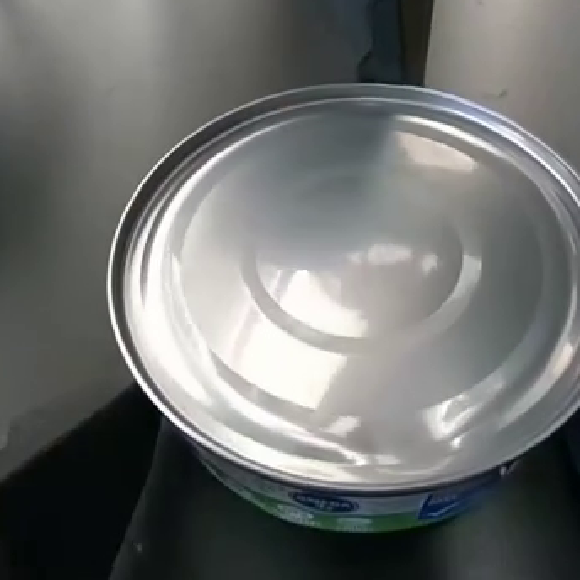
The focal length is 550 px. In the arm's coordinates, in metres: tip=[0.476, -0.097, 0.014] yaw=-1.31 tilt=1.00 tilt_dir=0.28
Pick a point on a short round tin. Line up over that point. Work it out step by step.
Short round tin: at (368, 302)
Going straight down, the gripper lands at: (362, 376)
Offset right in the image ≈ 0.001 m
Offset up in the image ≈ 0.006 m
Image right, in the arm's axes = (cos(yaw), sin(yaw)) = (cos(-1.31), sin(-1.31)) = (0.258, -0.966)
Image up, in the arm's axes = (-sin(yaw), cos(yaw)) = (0.966, 0.258)
Move = offset right * image right + offset up * image up = 0.001 * (0.258, -0.966) + 0.006 * (0.966, 0.258) = (0.006, 0.001) m
Target = tip + move = (0.476, -0.097) + (0.006, 0.001) = (0.482, -0.096) m
Length of the move = sqrt(0.006^2 + 0.001^2) = 0.006 m
Lined up to begin with (within 0.02 m)? 0.006 < 0.02, so yes
